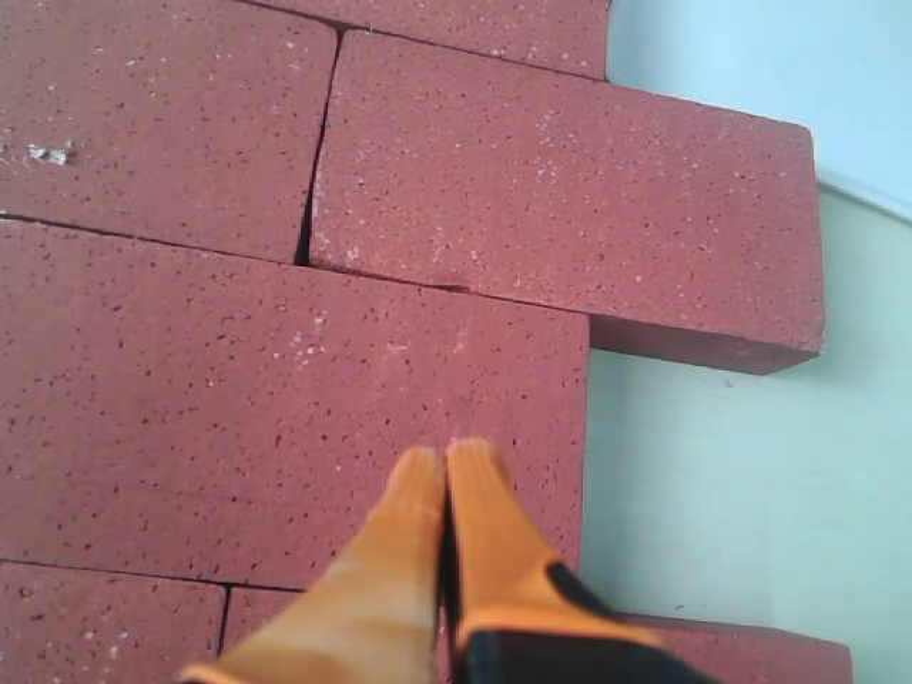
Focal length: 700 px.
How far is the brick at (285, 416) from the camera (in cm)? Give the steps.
Actual size ≈ 11.7 cm
Opposite edges: (269, 584), (300, 271)
Apparent size = √((300 − 269)² + (584 − 271)²) = 315 px
Depth = focal length × actual size ÷ apparent size = 700 × 11.7 ÷ 315 = 26.0 cm
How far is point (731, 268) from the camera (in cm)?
32.1
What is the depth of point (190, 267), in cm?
27.6
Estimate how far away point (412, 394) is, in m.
0.277
